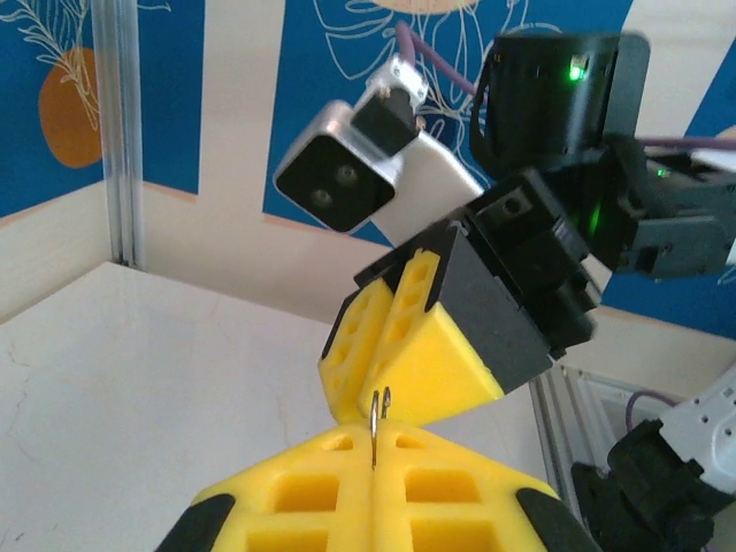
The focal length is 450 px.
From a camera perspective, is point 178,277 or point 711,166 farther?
point 178,277

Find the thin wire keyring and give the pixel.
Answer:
(375, 423)

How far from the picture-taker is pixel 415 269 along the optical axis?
161mm

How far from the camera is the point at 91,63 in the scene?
62.5 centimetres

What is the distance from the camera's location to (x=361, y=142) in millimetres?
176

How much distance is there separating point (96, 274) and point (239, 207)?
0.246 m

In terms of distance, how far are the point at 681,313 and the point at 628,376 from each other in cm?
13.2

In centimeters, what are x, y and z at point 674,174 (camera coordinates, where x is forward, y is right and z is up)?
(24.1, 16.4, 5.4)

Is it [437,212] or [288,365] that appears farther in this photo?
[288,365]

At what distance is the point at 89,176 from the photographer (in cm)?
67.7

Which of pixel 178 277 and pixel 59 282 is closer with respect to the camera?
pixel 59 282

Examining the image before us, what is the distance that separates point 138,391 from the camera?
0.522 metres

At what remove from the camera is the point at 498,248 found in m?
0.174

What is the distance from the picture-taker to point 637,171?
0.218 m

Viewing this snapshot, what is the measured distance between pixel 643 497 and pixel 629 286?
354 millimetres

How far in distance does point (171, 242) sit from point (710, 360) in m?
0.896

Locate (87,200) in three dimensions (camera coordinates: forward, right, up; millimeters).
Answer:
(687, -431, 114)

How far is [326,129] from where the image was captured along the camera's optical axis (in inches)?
6.71
